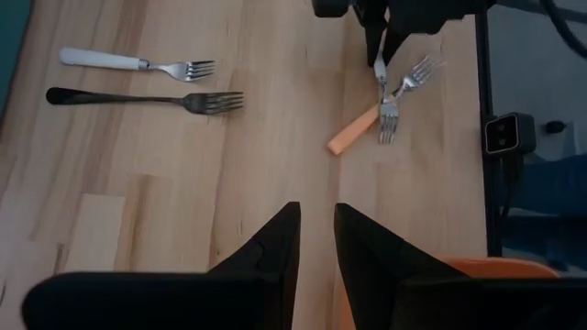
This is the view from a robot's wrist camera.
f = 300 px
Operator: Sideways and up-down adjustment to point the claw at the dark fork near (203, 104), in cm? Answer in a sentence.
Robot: To center the dark fork on the tool axis, the gripper moves 11.8 cm left and 0.8 cm up.
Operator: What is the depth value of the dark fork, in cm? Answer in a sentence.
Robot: The scene depth at the dark fork is 34.5 cm.
